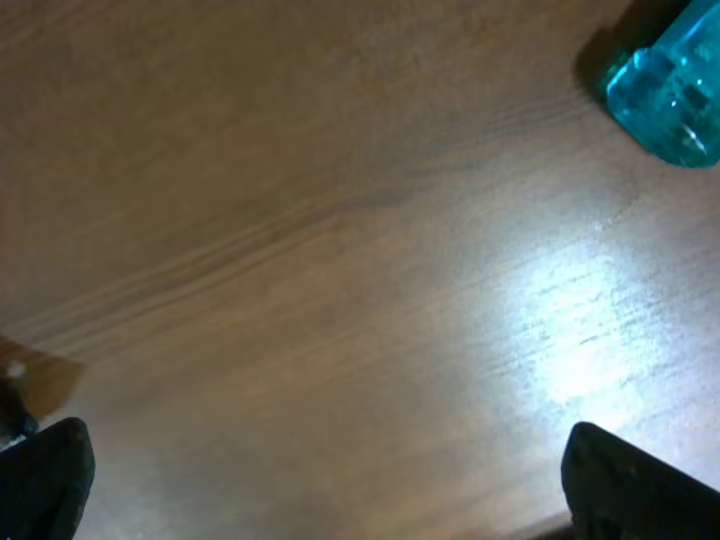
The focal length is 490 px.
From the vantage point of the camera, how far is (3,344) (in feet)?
1.02

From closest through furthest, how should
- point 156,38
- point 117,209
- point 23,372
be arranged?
point 156,38
point 117,209
point 23,372

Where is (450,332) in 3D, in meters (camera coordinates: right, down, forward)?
(0.063, 0.043, 0.346)

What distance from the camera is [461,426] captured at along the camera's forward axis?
14.62 inches

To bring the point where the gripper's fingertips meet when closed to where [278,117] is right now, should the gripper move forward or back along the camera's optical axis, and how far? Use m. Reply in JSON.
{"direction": "forward", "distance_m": 0.196}

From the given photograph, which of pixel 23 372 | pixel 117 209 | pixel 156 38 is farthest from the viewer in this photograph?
pixel 23 372

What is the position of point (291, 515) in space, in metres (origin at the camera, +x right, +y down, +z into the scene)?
(-0.054, 0.193, 0.380)

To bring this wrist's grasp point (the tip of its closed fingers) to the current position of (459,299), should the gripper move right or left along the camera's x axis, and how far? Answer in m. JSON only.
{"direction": "right", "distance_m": 0.075}

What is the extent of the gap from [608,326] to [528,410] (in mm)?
84

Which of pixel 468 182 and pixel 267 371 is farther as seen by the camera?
pixel 267 371

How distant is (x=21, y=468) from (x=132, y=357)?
277 mm

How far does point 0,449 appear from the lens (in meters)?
0.31

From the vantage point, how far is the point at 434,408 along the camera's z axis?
36.4cm

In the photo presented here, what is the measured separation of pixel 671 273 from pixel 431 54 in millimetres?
225

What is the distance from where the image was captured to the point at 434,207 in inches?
12.53

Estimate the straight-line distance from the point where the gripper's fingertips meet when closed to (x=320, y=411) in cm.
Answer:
26.9

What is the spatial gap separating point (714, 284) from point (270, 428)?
332mm

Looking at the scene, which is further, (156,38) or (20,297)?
(20,297)

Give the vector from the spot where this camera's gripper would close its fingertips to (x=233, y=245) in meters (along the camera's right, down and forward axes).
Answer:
(-0.075, -0.051, 0.215)

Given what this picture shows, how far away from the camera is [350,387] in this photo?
0.35m

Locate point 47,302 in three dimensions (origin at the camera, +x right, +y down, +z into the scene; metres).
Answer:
(-0.207, 0.021, 0.307)

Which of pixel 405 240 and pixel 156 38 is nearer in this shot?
pixel 156 38

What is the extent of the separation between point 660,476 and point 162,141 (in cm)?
28.9

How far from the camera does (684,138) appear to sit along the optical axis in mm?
296

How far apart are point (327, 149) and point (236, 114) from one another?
5.9cm

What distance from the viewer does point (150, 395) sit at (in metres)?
0.34

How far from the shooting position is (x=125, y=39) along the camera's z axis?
268 mm
